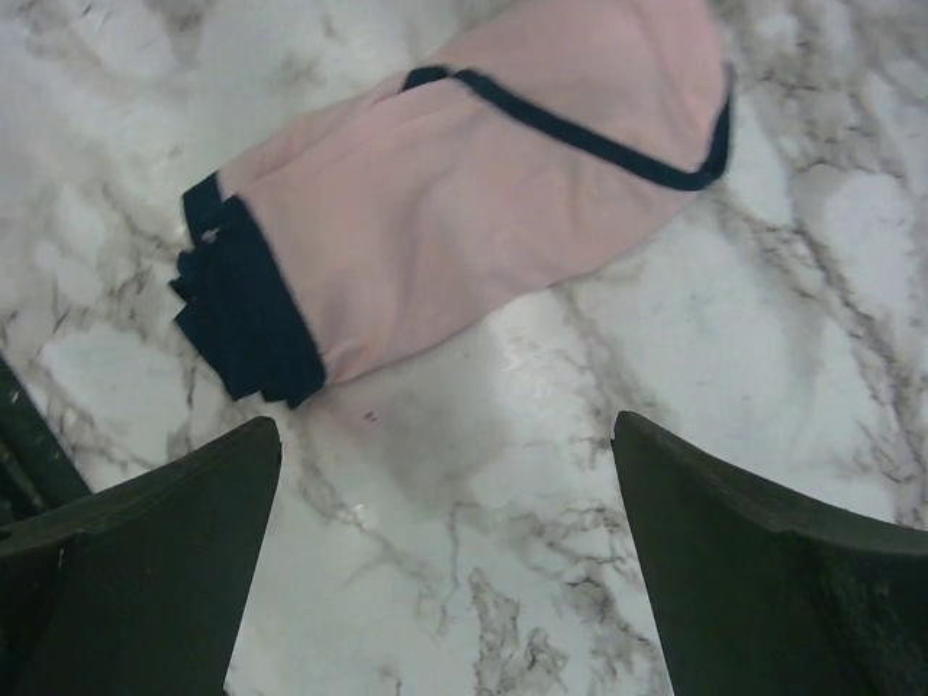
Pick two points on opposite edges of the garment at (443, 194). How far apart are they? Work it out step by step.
True size ≈ 21.7 cm
Edges: (183, 330), (721, 50)
Apparent size = √((721 − 183)² + (330 − 50)²) = 607 px
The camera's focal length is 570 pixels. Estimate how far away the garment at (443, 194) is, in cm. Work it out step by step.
Distance = focal length × true size / apparent size = 570 × 21.7 / 607 = 20.4 cm
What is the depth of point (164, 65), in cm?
19.6
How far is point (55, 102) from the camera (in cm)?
19.3
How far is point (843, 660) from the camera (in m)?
0.062
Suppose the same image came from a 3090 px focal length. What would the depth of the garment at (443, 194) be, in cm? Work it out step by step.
Distance = focal length × true size / apparent size = 3090 × 21.7 / 607 = 110.5 cm
